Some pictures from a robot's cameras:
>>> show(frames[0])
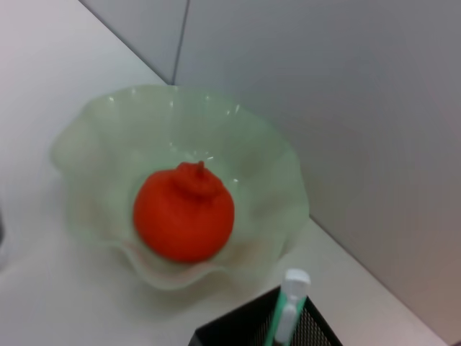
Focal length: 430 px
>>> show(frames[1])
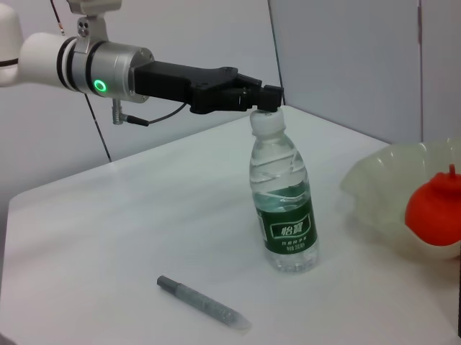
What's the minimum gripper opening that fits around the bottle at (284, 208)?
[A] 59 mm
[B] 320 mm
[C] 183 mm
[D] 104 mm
[A] 59 mm

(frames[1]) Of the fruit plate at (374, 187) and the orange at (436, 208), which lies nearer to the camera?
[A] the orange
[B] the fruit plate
[A] the orange

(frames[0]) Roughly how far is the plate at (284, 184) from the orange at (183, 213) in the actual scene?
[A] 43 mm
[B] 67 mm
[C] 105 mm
[C] 105 mm

